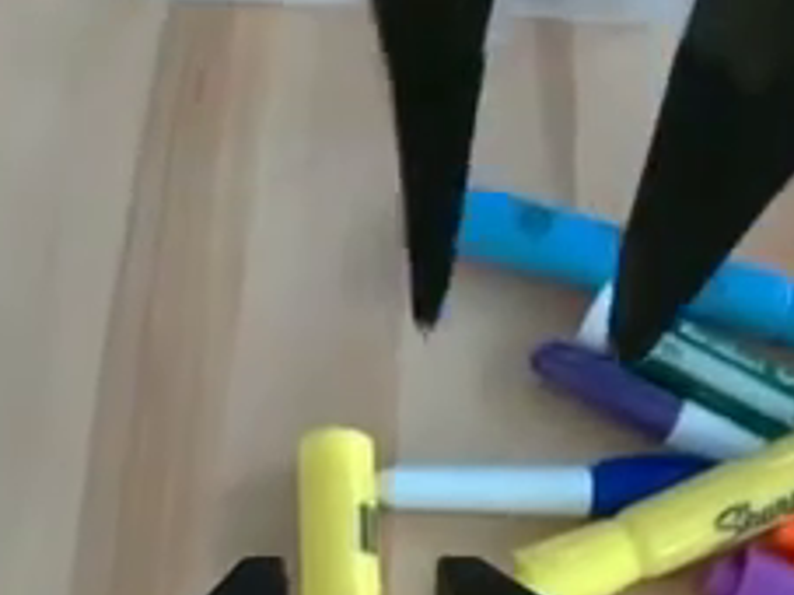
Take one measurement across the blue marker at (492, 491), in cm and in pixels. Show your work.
Actual span ~ 6.8 cm
Edges: (383, 497), (673, 483)
Span in pixels = sqrt((673 - 383)**2 + (497 - 483)**2) = 290 px
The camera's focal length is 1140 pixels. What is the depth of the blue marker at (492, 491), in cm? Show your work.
Distance = focal length * actual span / span in pixels = 1140 * 6.8 / 290 = 26.7 cm
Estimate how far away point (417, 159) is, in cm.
17.6
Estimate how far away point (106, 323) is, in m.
0.298
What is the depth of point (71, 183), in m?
0.319
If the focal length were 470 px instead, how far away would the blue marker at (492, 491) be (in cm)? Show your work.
Distance = focal length * actual span / span in pixels = 470 * 6.8 / 290 = 11.0 cm
